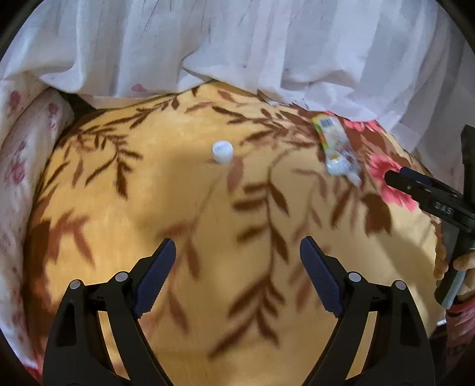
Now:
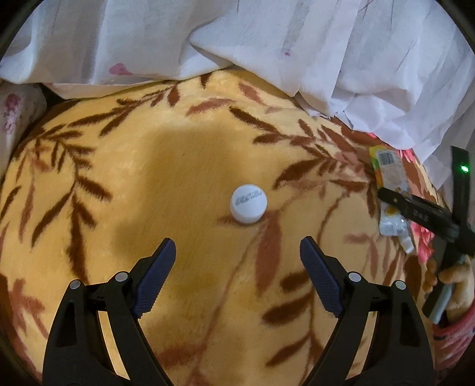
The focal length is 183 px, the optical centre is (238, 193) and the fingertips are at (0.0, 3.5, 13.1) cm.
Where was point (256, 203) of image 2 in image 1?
[226, 150]
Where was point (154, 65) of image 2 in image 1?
[160, 83]
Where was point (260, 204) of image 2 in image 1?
[229, 150]
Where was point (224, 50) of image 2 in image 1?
[205, 70]
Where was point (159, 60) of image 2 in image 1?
[164, 80]
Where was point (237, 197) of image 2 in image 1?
[215, 147]
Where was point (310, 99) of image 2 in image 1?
[268, 93]
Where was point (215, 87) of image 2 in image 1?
[202, 95]
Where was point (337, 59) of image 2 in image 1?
[279, 62]
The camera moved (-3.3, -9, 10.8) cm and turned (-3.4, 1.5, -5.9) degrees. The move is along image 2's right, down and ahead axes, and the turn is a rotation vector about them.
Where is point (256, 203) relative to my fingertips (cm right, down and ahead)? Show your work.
Same point in image 1: (226, 150)
Lens distortion: small
With the camera's turn undone = (226, 150) rotated by (3.4, -1.5, 5.9) degrees = (226, 137)
Shift in y = 137 − 203 = -66 px
Pixels from centre = 137 − 193 = -56 px
Depth = (focal length × move down − pixels from centre × move ahead) ÷ shift = (183 × (-9) − (-56) × 10.8) ÷ (-66) = (-1647 − (-604.8)) ÷ (-66) = -1042.2 ÷ (-66) = 15.8 cm
Right of the camera = (x − centre x) × depth ÷ focal length = (256 − 238) × 15.8 ÷ 183 = 1.6 cm
Down from the camera = (y − centre y) × depth ÷ focal length = (203 − 193) × 15.8 ÷ 183 = 0.9 cm
Offset = (right, down, depth) − fingertips = (1.6, 0.9, 15.8) − (0.0, 3.5, 13.1) = (1.6, -2.6, 2.7) cm
Would closing now pinch that exact spot? no
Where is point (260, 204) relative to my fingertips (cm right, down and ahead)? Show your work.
Same point in image 1: (229, 150)
Lens distortion: small
With the camera's turn undone = (229, 150) rotated by (3.4, -1.5, 5.9) degrees = (229, 137)
Shift in y = 137 − 204 = -67 px
Pixels from centre = 137 − 193 = -56 px
Depth = (focal length × move down − pixels from centre × move ahead) ÷ shift = (183 × (-9) − (-56) × 10.8) ÷ (-67) = (-1647 − (-604.8)) ÷ (-67) = -1042.2 ÷ (-67) = 15.6 cm
Right of the camera = (x − centre x) × depth ÷ focal length = (260 − 238) × 15.6 ÷ 183 = 1.9 cm
Down from the camera = (y − centre y) × depth ÷ focal length = (204 − 193) × 15.6 ÷ 183 = 0.9 cm
Offset = (right, down, depth) − fingertips = (1.9, 0.9, 15.6) − (0.0, 3.5, 13.1) = (1.9, -2.6, 2.5) cm
Would closing now pinch that exact spot? no
